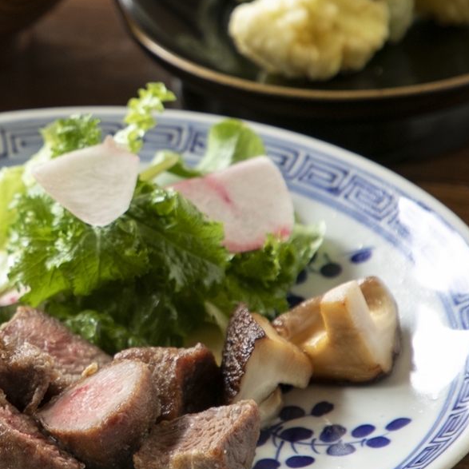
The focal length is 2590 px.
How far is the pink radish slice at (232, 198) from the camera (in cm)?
80.7
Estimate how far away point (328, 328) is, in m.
0.770
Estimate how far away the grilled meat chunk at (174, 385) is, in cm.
76.4
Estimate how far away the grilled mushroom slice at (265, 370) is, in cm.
76.5
